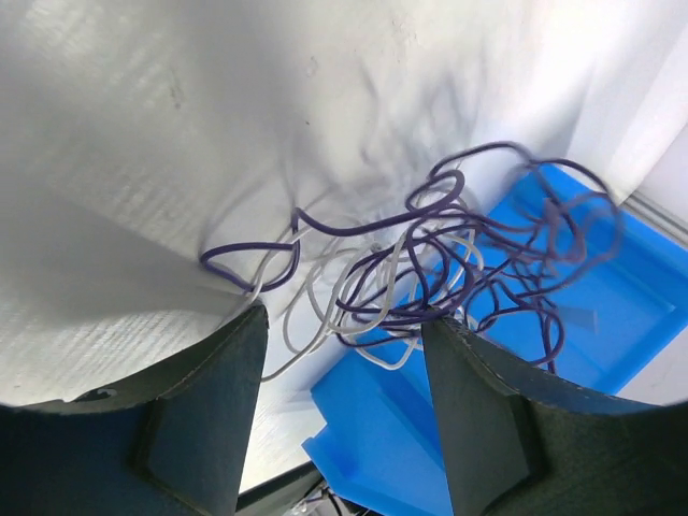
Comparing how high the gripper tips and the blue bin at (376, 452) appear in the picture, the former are higher.
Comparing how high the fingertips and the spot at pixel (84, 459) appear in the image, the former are higher.
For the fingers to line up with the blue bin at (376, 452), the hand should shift 1.9cm to the right.
